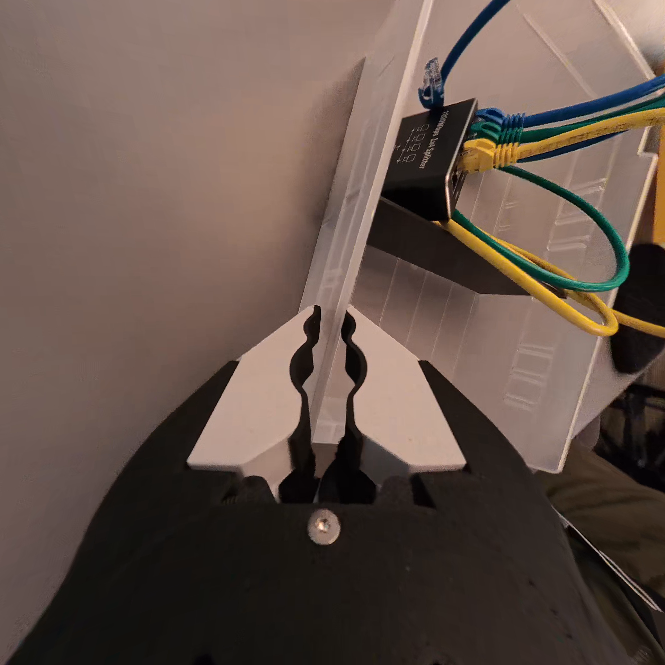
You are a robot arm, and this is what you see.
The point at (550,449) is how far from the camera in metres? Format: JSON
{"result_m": 0.241}

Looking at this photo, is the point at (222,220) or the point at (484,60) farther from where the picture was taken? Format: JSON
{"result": "point at (484,60)"}

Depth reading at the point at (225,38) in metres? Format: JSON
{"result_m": 0.175}

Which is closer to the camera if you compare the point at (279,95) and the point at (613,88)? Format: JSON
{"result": "point at (279,95)"}

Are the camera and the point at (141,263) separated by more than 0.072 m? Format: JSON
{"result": true}

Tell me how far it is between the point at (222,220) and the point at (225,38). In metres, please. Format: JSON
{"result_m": 0.110}

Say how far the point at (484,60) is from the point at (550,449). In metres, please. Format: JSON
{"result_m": 0.336}

